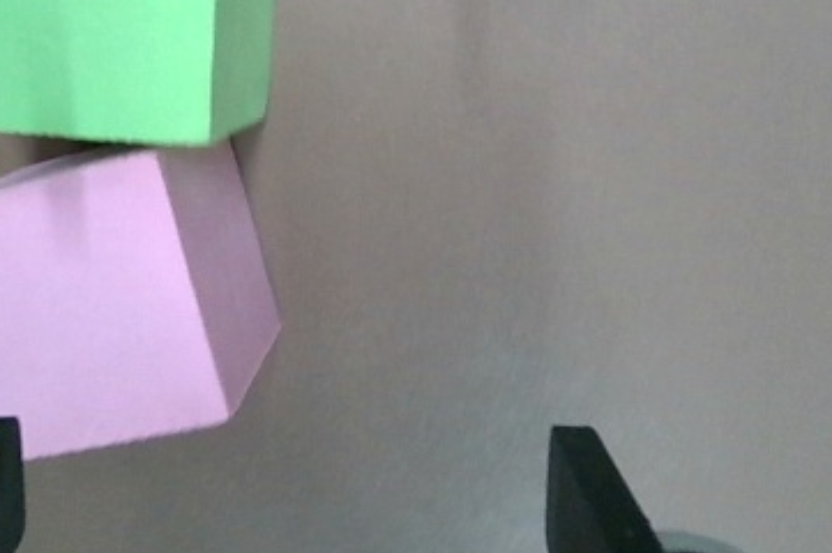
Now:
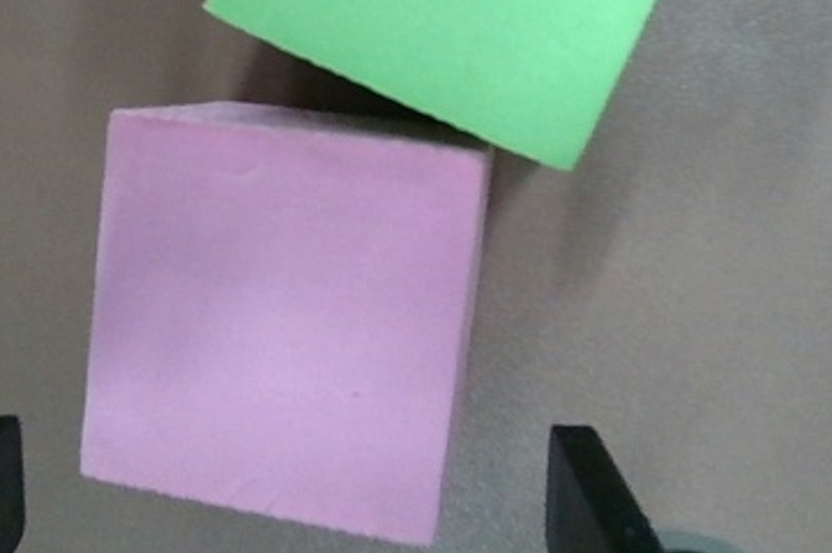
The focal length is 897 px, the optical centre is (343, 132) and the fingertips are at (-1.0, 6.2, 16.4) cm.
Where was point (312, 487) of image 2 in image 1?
[139, 413]
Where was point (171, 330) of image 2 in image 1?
[8, 342]
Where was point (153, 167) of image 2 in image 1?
out of view
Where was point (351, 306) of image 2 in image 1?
[113, 283]
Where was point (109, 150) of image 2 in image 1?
out of view
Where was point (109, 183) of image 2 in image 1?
out of view
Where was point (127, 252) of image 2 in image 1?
out of view
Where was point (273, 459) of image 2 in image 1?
[107, 404]
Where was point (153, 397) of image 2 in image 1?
[14, 392]
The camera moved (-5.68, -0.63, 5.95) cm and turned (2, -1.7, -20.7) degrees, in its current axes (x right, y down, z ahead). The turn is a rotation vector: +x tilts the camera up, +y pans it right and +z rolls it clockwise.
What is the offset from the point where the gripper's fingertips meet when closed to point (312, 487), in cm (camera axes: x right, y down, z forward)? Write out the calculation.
In image 1: (139, 413)
Lens distortion: small
Without the rotation = (139, 413) rotated by (-2, 1.7, 20.7) degrees = (73, 359)
Shift in x = 73 − 312 = -239 px
Pixels from centre = 73 − 343 = -270 px
Depth = (focal length × move right − pixels from centre × move ahead) ÷ shift = (897 × (-5.68) − (-270) × 5.95) ÷ (-239) = (-5094.96 − (-1606.5)) ÷ (-239) = -3488.46 ÷ (-239) = 14.6 cm
Right of the camera = (x − centre x) × depth ÷ focal length = (312 − 343) × 14.6 ÷ 897 = -0.5 cm
Down from the camera = (y − centre y) × depth ÷ focal length = (487 − 132) × 14.6 ÷ 897 = 5.8 cm
Offset = (right, down, depth) − fingertips = (-0.5, 5.8, 14.6) − (-1.0, 6.2, 16.4) = (0.5, -0.4, -1.8) cm
Between the fingers? yes
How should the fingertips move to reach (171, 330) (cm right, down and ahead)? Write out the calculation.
In image 1: (8, 342)
Lens distortion: small
Without the rotation = (8, 342) rotated by (-2, 1.7, 20.7) degrees = (-22, 245)
Shift in x = -22 − 171 = -193 px
Pixels from centre = -22 − 343 = -365 px
Depth = (focal length × move right − pixels from centre × move ahead) ÷ shift = (897 × (-5.68) − (-365) × 5.95) ÷ (-193) = (-5094.96 − (-2171.75)) ÷ (-193) = -2923.21 ÷ (-193) = 15.1 cm
Right of the camera = (x − centre x) × depth ÷ focal length = (171 − 343) × 15.1 ÷ 897 = -2.9 cm
Down from the camera = (y − centre y) × depth ÷ focal length = (330 − 132) × 15.1 ÷ 897 = 3.3 cm
Offset = (right, down, depth) − fingertips = (-2.9, 3.3, 15.1) − (-1.0, 6.2, 16.4) = (-1.9, -2.9, -1.3) cm
Between the fingers? no
